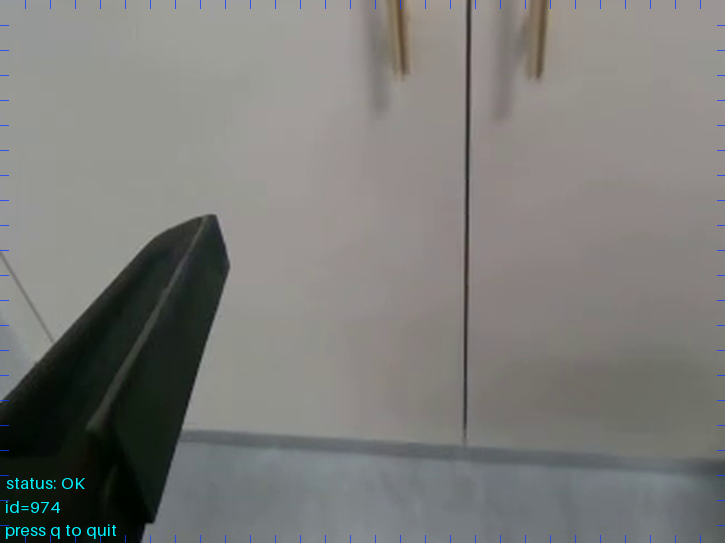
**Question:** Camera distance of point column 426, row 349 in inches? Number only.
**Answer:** 23.3

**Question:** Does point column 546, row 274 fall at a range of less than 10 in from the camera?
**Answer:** no

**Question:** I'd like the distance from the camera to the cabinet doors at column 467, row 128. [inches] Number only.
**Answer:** 16.7

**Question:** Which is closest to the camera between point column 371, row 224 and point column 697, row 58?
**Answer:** point column 697, row 58

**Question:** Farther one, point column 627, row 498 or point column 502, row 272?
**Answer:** point column 627, row 498

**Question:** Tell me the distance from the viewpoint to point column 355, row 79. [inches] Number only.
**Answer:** 16.4

